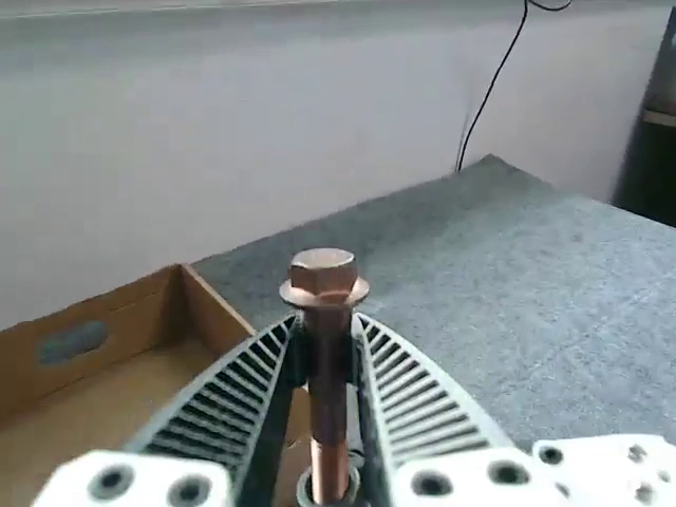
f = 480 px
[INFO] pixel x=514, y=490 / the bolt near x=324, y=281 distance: 5 cm
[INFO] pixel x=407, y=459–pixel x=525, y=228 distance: 56 cm
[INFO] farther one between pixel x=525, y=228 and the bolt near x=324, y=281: Pixel x=525, y=228
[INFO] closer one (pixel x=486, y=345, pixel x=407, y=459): Pixel x=407, y=459
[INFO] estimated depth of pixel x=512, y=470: 7 cm
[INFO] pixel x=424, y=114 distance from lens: 65 cm
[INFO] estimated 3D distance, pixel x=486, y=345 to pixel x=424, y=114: 36 cm
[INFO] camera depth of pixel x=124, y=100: 41 cm
